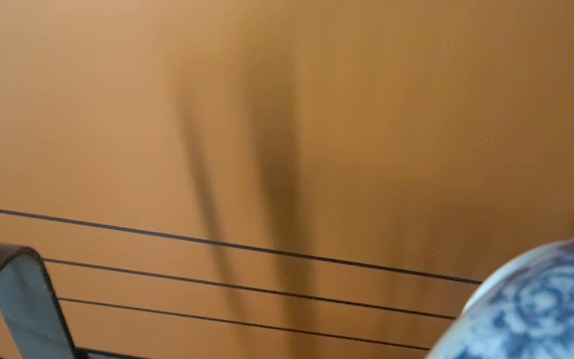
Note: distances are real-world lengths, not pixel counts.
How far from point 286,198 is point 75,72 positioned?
0.093m

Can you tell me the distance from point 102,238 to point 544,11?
23.3cm

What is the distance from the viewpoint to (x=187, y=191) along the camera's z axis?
0.761ft

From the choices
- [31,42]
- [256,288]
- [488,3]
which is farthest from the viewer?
[256,288]

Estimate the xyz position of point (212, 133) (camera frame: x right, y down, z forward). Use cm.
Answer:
(-2.8, -1.7, 20.5)

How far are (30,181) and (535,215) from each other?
0.774 feet

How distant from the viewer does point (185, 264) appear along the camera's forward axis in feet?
0.885

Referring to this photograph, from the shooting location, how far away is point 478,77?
0.524ft

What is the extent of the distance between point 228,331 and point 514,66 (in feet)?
0.768

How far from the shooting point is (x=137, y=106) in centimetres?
20.5

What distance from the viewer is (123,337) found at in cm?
33.8

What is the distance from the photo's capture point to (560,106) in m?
0.158

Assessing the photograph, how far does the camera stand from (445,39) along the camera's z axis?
0.506 ft

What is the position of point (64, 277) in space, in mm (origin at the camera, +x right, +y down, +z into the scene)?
(-124, 55, 301)

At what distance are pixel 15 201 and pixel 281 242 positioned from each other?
129 millimetres

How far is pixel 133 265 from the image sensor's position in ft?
0.918

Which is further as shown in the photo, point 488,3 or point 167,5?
point 167,5

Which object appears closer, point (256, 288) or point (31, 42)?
point (31, 42)

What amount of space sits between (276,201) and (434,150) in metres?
0.078

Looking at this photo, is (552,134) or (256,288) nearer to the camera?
(552,134)

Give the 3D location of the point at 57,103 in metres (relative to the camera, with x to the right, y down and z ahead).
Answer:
(-0.088, -0.027, 0.213)

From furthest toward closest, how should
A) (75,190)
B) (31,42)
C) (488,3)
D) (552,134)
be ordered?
(75,190), (31,42), (552,134), (488,3)

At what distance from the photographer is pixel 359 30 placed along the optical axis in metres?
0.160
